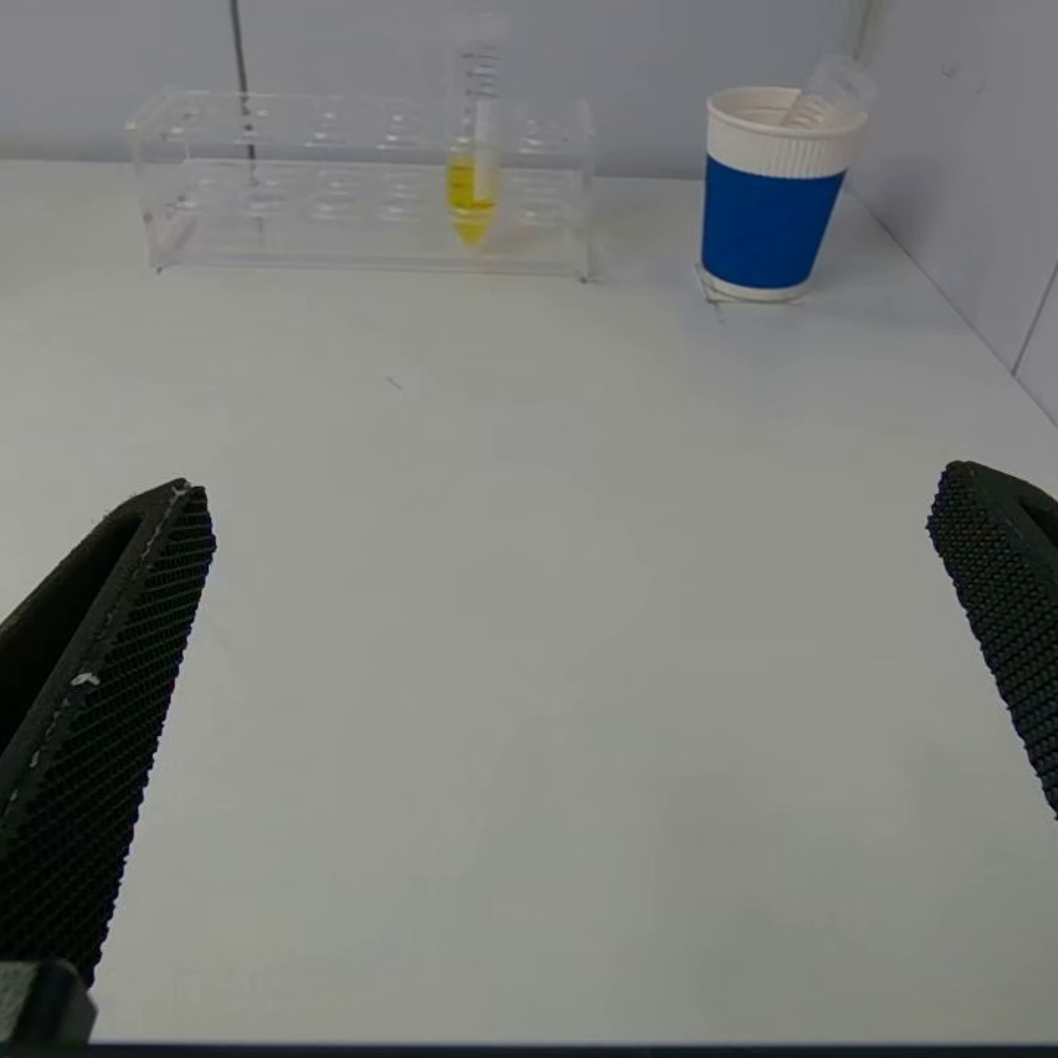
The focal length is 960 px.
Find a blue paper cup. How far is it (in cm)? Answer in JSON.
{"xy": [775, 163], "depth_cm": 45.3}
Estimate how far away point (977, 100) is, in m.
0.489
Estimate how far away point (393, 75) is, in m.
0.634
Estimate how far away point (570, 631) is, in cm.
30.7
